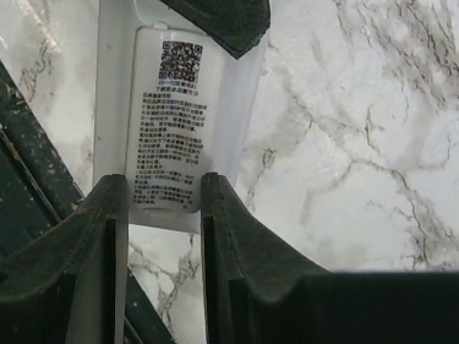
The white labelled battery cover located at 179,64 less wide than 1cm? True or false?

false

